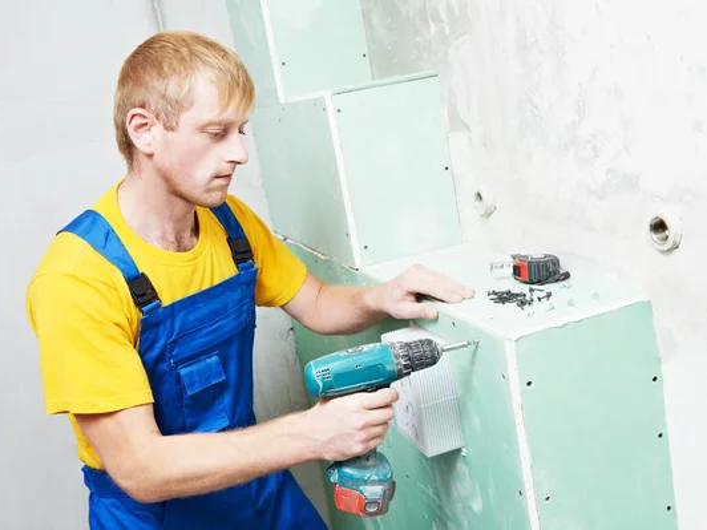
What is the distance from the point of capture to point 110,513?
1.42m

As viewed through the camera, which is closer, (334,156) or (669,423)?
(669,423)

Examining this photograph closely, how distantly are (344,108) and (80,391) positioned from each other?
2.48 ft

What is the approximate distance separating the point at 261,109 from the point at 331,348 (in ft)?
2.22

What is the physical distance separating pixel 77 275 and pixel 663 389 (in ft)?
3.09

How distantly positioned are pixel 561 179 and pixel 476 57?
314 mm

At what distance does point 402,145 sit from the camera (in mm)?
1555

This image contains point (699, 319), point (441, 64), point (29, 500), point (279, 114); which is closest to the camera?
point (699, 319)

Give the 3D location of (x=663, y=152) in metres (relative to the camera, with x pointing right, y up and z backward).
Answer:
(0.42, 0.15, -1.00)

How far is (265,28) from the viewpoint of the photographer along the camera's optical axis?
1744 millimetres

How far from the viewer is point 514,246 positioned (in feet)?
4.62

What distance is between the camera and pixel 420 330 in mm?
1325

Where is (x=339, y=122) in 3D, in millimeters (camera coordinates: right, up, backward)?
(-29, 293, -1517)

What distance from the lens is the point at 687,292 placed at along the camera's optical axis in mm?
1014

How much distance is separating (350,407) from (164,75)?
2.12 ft

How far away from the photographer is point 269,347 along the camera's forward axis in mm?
2422

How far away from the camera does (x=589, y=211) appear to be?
118 cm

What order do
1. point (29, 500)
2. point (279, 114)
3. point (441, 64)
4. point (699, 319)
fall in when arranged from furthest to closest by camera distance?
point (29, 500) > point (279, 114) > point (441, 64) > point (699, 319)

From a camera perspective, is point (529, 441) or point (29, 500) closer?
point (529, 441)

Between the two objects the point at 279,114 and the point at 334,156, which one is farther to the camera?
the point at 279,114

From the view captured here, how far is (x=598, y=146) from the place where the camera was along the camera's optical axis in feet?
3.67

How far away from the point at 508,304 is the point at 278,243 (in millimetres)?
619

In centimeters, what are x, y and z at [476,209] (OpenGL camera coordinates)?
(25, 12, -152)
